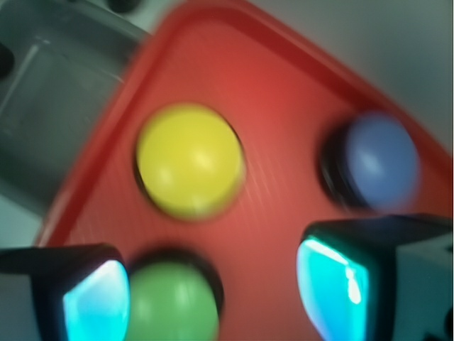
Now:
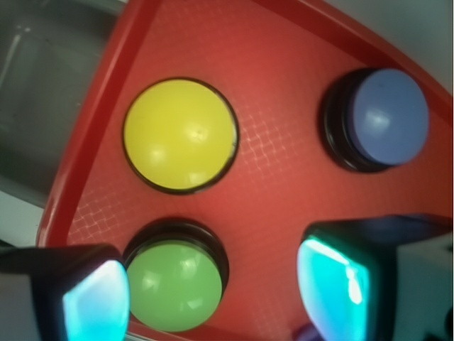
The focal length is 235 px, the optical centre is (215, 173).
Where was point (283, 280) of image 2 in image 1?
[274, 314]
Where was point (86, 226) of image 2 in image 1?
[84, 238]
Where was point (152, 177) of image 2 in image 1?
[158, 197]
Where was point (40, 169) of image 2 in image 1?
[41, 178]
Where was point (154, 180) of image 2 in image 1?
[160, 201]
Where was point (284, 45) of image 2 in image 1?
[290, 90]
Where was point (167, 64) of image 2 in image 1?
[183, 94]
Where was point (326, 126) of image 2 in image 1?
[324, 165]
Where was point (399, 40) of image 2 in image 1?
[392, 94]
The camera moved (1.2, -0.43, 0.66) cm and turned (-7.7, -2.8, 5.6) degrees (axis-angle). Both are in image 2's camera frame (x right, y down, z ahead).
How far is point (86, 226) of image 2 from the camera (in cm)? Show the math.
Match in image 1: (84, 238)
Lens distortion: too large to triangulate
Estimated depth ≈ 18.3 cm
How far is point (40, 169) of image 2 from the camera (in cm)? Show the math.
Match in image 1: (41, 178)
Lens distortion: too large to triangulate
Estimated depth ≈ 21.5 cm
